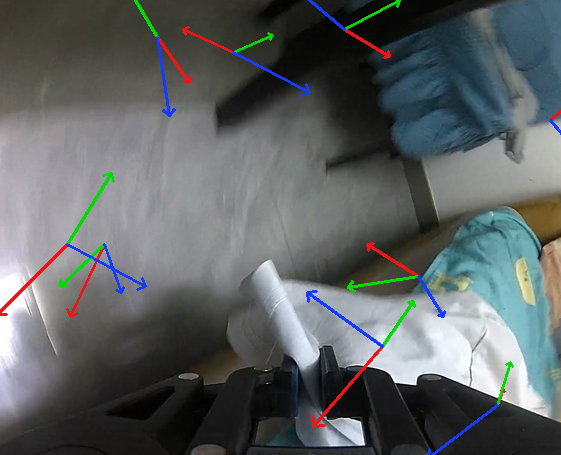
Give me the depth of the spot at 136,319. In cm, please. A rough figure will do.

43 cm

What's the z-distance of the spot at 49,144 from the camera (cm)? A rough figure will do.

39 cm

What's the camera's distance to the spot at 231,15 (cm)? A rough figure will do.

68 cm

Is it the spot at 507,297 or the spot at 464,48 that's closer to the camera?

The spot at 507,297

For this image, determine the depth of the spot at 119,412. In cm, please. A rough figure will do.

7 cm

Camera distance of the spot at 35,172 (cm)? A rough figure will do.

37 cm

